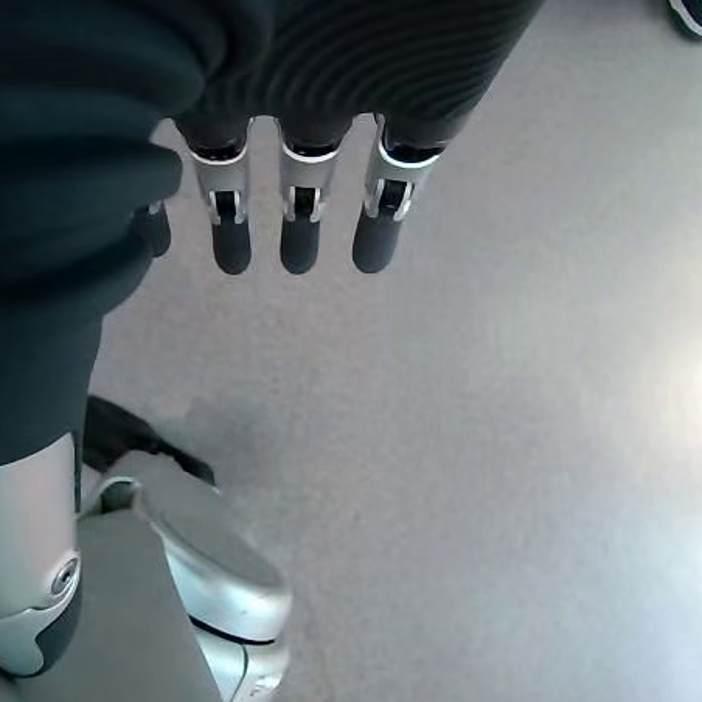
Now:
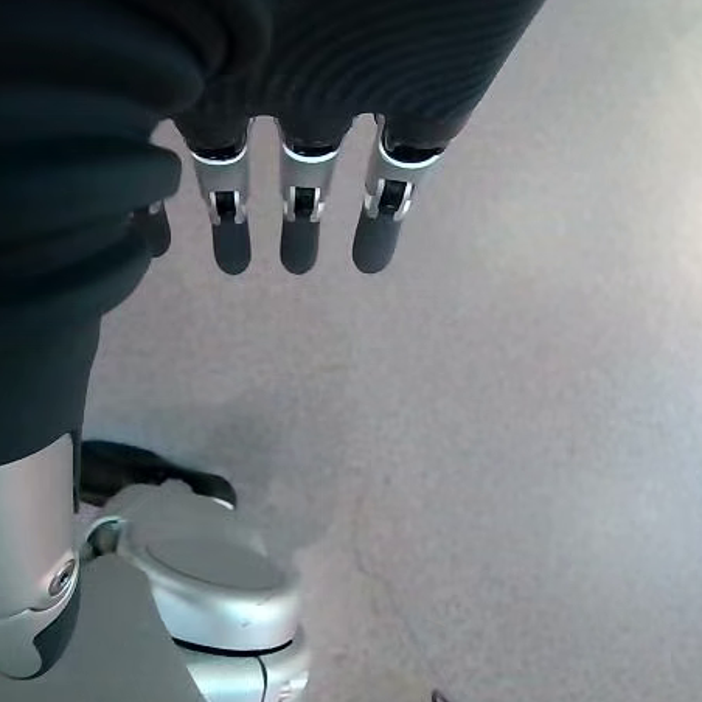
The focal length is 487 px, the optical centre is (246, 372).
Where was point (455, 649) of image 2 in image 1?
[369, 692]
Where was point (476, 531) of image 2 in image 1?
[420, 589]
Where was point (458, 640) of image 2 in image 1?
[374, 684]
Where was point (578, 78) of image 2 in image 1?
[632, 216]
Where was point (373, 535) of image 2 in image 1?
[328, 564]
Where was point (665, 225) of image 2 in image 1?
[664, 371]
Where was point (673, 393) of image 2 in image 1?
[626, 520]
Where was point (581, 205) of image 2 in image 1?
[600, 328]
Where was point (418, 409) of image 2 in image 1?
[404, 461]
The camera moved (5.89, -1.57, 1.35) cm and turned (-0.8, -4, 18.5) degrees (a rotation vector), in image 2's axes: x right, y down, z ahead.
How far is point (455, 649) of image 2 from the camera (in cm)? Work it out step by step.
In image 1: (369, 692)
Lens distortion: small
Corrected for the turn = (369, 692) rotated by (0.8, 4, -18.5) degrees = (501, 629)
Shift in x = 501 - 455 = 46 px
Pixels from centre = 501 - 246 = 255 px
Depth = (focal length * move right - pixels from centre * move ahead) / shift = (487 * 5.89 - 255 * 1.35) / 46 = (2868.43 - 344.25) / 46 = 2524.18 / 46 = 54.9 cm
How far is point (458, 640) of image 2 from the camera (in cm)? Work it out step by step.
In image 1: (374, 684)
Lens distortion: small
Corrected for the turn = (374, 684) rotated by (0.8, 4, -18.5) degrees = (503, 620)
Shift in x = 503 - 458 = 45 px
Pixels from centre = 503 - 246 = 257 px
Depth = (focal length * move right - pixels from centre * move ahead) / shift = (487 * 5.89 - 257 * 1.35) / 45 = (2868.43 - 346.95) / 45 = 2521.48 / 45 = 56.0 cm
